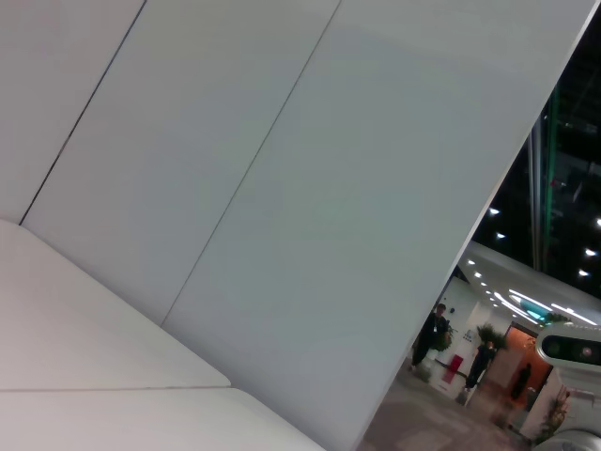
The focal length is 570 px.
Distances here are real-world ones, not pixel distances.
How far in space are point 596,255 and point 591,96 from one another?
192.4 centimetres

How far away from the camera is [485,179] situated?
81.1 cm

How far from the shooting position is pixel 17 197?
1.049 m

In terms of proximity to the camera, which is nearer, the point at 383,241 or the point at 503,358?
the point at 383,241

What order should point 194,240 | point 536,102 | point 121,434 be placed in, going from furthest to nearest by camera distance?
1. point 194,240
2. point 536,102
3. point 121,434

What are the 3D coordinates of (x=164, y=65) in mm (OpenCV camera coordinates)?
(-232, -293, 1033)

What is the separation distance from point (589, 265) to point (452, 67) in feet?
16.824

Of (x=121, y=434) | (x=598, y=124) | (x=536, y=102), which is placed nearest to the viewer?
(x=121, y=434)

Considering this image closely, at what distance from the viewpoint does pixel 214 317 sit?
923 mm

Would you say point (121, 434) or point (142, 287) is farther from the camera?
point (142, 287)

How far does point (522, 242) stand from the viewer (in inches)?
206.53

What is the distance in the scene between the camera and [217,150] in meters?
0.974

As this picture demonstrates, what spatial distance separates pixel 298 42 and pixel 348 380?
544mm

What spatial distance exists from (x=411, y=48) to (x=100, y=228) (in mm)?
620

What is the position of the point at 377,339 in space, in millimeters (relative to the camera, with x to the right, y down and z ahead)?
(119, 160, 822)

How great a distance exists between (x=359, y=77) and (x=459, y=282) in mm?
4026

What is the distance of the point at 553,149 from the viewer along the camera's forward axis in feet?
14.199

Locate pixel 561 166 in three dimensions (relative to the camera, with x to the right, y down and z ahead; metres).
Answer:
(2.095, -0.485, 4.538)

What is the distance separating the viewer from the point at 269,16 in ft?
3.192

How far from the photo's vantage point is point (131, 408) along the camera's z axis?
1.925ft

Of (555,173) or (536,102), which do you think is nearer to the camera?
(536,102)

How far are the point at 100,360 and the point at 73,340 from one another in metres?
0.049

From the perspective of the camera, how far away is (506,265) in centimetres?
515.2
